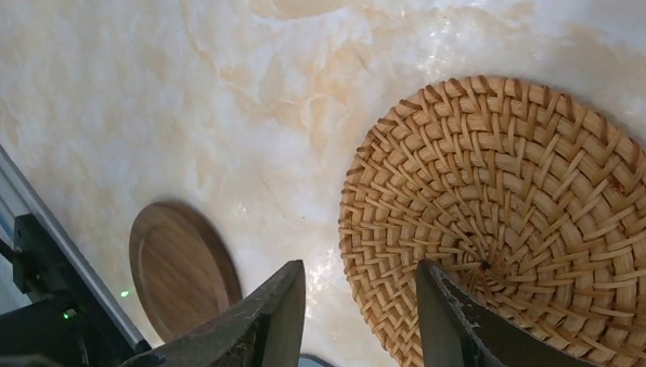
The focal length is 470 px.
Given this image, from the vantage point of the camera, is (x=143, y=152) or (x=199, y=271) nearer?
(x=199, y=271)

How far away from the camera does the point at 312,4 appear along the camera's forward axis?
164 millimetres

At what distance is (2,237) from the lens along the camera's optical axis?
42.3 cm

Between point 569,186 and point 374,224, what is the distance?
6.4 cm

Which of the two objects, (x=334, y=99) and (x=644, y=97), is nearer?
(x=644, y=97)

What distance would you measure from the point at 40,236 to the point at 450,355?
1.188ft

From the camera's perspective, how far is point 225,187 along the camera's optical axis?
8.55 inches

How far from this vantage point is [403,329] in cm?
16.0

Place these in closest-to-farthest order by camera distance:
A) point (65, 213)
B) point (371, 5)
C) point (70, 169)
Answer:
point (371, 5) < point (70, 169) < point (65, 213)

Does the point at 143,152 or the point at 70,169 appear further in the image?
the point at 70,169

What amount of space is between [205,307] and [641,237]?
19.7 cm

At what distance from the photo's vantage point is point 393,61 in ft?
0.48

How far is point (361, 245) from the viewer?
0.16m

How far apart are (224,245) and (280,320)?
13.2 centimetres

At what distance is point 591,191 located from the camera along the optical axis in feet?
0.36

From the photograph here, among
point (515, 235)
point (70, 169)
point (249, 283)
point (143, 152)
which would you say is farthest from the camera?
point (70, 169)

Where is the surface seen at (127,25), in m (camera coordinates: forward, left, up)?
(0.242, 0.094, 0.076)

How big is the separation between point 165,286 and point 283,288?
16.6 centimetres

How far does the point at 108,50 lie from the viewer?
258mm

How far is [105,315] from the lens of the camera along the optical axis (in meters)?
0.33

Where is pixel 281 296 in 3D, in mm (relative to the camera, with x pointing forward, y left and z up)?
(108, 9, -26)

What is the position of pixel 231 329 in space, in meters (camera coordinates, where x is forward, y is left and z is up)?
(0.091, 0.017, -0.028)

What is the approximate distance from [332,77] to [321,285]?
8.1cm
